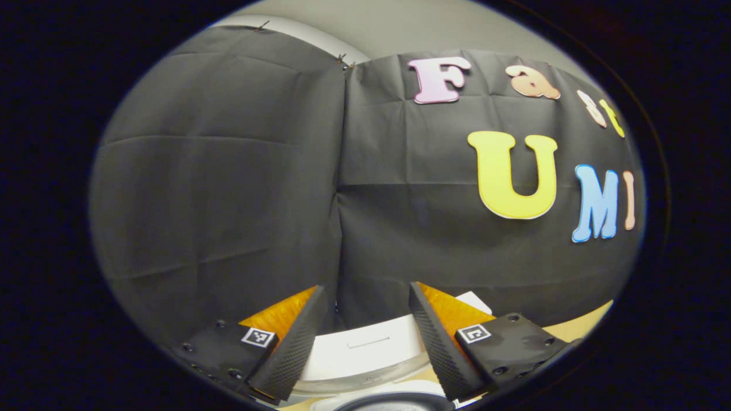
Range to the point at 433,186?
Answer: Roughly 0.582 meters.
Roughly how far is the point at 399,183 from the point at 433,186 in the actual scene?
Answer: Roughly 0.120 meters.
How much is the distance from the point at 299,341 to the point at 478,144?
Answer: Roughly 0.668 meters.
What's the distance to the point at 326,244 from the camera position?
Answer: Roughly 0.731 meters.
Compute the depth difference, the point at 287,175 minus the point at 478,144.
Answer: Roughly 0.096 meters.
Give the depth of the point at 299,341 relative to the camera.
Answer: Roughly 0.069 meters.
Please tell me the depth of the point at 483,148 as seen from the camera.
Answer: Roughly 0.491 meters.
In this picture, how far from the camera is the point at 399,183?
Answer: Roughly 0.639 meters.
